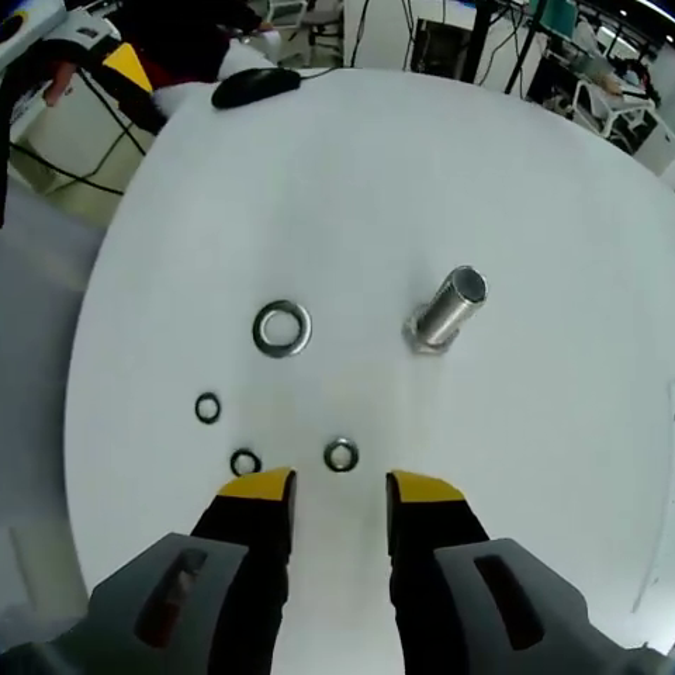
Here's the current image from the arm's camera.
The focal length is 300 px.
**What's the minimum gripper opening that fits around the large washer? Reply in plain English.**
My estimate is 36 mm.

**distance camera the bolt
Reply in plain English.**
It's 125 mm away.

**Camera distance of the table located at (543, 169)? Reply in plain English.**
221 mm or so.

